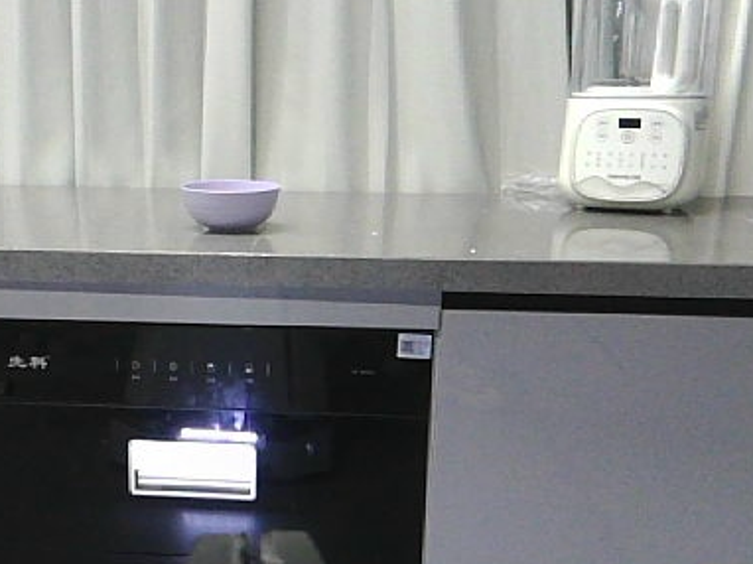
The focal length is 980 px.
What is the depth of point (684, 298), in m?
1.11
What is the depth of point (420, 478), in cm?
121.8
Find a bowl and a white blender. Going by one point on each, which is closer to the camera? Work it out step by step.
Bowl: pixel (231, 206), depth ~ 123.8 cm
White blender: pixel (647, 16), depth ~ 145.7 cm
Depths: 123.8 < 145.7
Answer: bowl
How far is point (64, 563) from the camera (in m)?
1.30
